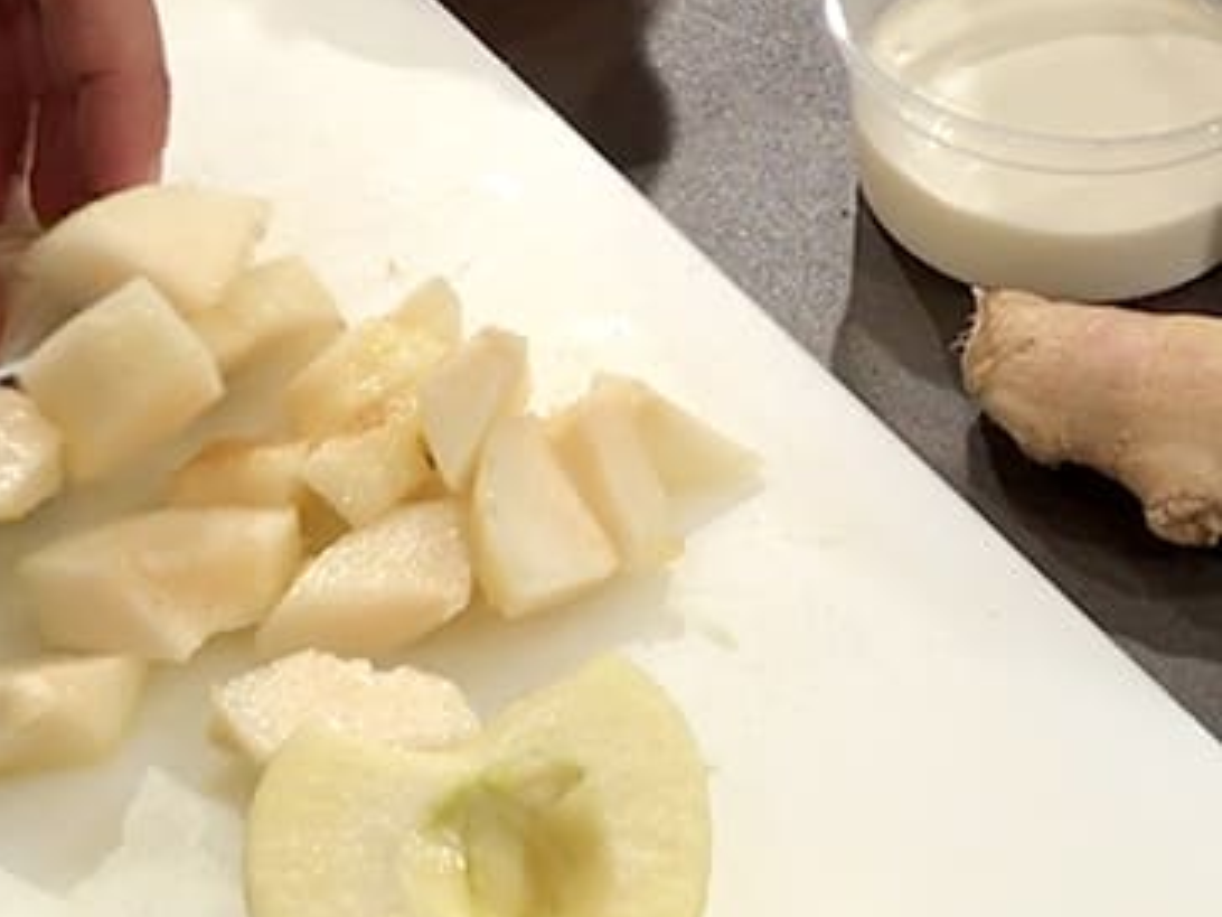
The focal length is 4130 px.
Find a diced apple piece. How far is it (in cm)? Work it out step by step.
Pixel: (162, 579)
Edges: (35, 606), (300, 549)
Span in the image = √((300 − 35)² + (606 − 549)²) = 271 px
Real span ≈ 4.4 cm
Depth = focal length × real span / span in the image = 4130 × 4.4 / 271 = 67.1 cm
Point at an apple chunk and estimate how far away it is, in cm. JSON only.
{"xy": [488, 881], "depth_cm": 60.0}
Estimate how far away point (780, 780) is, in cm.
64.5
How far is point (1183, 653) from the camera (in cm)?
68.0
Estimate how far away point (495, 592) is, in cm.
66.2
